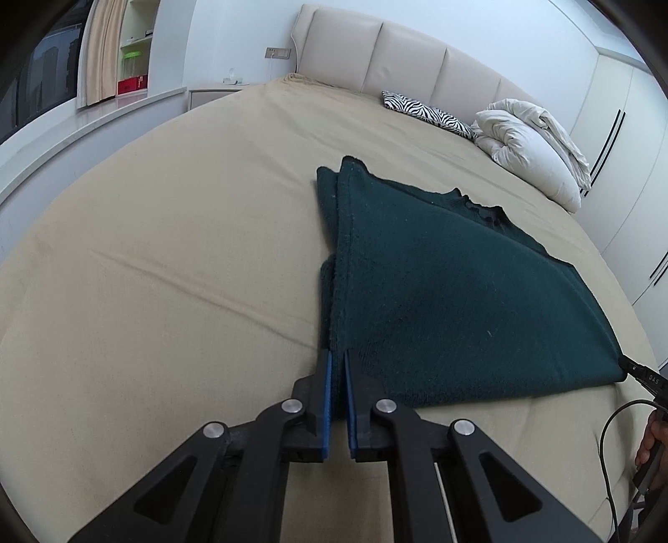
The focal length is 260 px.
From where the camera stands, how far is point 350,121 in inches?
20.82

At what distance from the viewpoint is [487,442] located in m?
0.056

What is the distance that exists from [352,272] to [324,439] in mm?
116

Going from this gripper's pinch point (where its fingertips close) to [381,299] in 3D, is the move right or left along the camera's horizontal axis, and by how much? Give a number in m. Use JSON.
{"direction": "right", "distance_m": 0.031}

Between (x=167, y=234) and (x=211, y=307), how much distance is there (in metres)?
0.078

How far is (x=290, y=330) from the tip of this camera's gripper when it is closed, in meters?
0.027

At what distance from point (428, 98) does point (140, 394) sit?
1.868m

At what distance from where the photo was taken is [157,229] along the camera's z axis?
0.158 meters

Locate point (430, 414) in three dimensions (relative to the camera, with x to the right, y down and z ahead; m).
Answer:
(0.054, 0.070, 0.123)

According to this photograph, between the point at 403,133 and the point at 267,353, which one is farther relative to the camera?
the point at 403,133

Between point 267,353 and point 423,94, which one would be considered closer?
point 267,353

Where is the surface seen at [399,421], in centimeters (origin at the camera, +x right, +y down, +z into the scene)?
(2.0, 4.1, 7.0)

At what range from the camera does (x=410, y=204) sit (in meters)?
0.259

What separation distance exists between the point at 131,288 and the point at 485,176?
769 mm

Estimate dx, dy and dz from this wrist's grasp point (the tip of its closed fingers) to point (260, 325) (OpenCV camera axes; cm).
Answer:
(-4.0, -1.4, 0.4)

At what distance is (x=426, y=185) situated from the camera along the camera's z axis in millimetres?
347

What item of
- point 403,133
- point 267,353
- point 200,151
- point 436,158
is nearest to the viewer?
point 267,353

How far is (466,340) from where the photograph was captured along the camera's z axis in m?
0.157

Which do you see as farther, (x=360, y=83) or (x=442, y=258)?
(x=360, y=83)

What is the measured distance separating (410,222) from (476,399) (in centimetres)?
16.6

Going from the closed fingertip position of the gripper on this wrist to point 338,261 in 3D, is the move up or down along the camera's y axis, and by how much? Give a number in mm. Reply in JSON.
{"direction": "up", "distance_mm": 52}

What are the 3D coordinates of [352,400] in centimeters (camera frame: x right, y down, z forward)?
(0.7, 3.9, 8.3)

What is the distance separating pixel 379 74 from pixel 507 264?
159.3 cm

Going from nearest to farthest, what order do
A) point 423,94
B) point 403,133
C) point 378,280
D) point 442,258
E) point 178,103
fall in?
1. point 378,280
2. point 442,258
3. point 403,133
4. point 178,103
5. point 423,94

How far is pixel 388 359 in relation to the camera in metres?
0.136

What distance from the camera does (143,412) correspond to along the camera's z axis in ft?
0.276

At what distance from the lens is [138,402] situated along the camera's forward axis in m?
0.086
